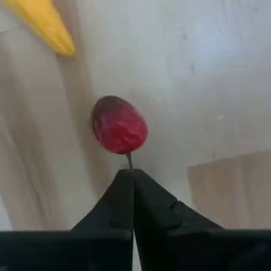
At what distance from the camera does the red cherry seen at (120,125) appear in centimetres? Roughly is fine.

9

How far back from the lens is the surface at (44,61) in centimetres? Roughly is fine.

10

Could you figure out which of the surface at (95,127) and the surface at (252,202) is farther away?

surface at (252,202)

distance from camera to the surface at (182,78) in centimetres? Roughly is fine.

10

Tell me the distance from the camera to the surface at (25,56). Answer in centimetres. Roughly is fine.

9

So how far away from us is the surface at (211,156) in this picture in centimetres? Roughly is fine.

11

How far is the surface at (196,106) from me, looking through this camera in centimetres? Roughly is fine.

10

